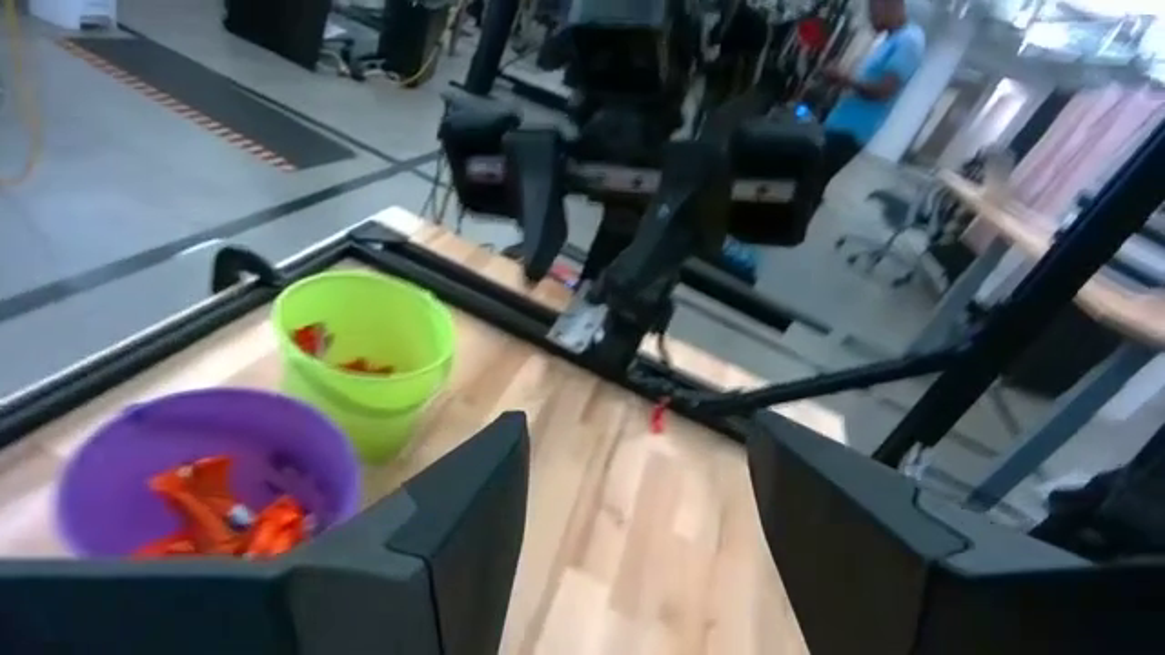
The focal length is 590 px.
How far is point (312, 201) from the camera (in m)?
2.527
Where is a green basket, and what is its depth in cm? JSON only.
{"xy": [386, 319], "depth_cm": 56.5}
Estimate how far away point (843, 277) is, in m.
4.280
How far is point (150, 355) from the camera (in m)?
0.513
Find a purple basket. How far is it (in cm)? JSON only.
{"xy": [252, 426], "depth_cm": 40.1}
